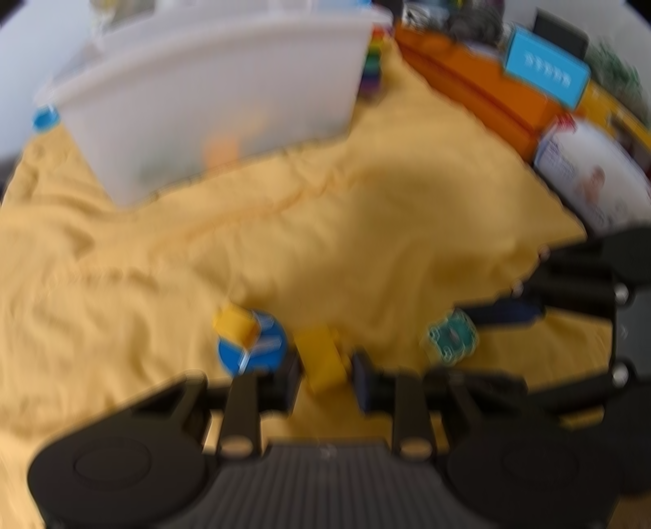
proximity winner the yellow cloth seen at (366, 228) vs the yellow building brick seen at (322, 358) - the yellow building brick
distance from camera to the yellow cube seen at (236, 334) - 144 millimetres
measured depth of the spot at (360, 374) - 119 millimetres
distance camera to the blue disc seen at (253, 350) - 155 millimetres
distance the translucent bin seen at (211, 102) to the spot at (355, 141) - 129 millimetres
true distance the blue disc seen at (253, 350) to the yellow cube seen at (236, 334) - 16 millimetres
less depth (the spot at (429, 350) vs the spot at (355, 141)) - the spot at (429, 350)
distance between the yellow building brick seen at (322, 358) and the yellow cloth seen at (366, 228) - 101 millimetres
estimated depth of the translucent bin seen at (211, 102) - 175 millimetres
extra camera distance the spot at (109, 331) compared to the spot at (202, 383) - 63 millimetres
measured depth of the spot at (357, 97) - 313 millimetres
